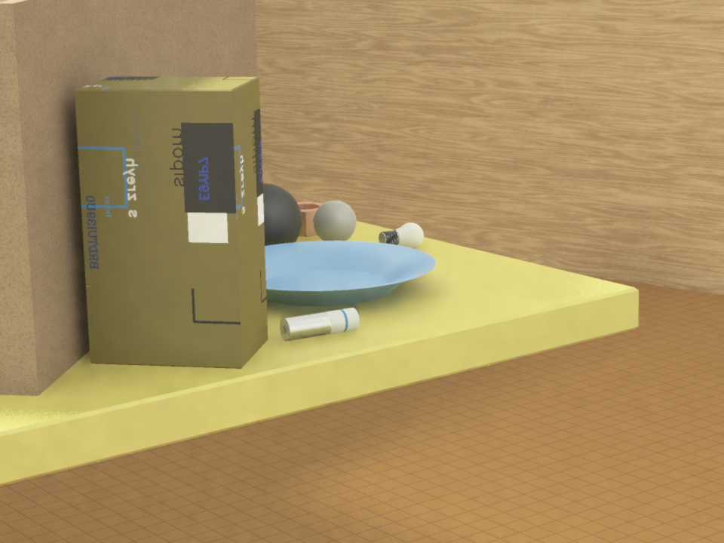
Work out how far point (67,199) is from the camera's viewpoint. Round it.

About 1.0 m

Is the camera closer to the plate at (339,271) than to point (388,513)? Return a boolean.

True

How much farther away does point (398,139) sit than the bulb at (403,236)? Round it.

About 4.0 m

How much distance separates the camera from point (501,37)? Round it.

About 5.1 m

Judging by depth only, is the ball at (335,221) nearer to the viewer than point (337,435)? Return a boolean.

True

Give the depth of the battery at (319,323) relative to the camera. Round it.

About 1.1 m

What is the depth value of point (261,296)? Round it.

About 1.1 m

How far away does point (298,286) sit from the point where this was shot? Round it.

About 1.2 m

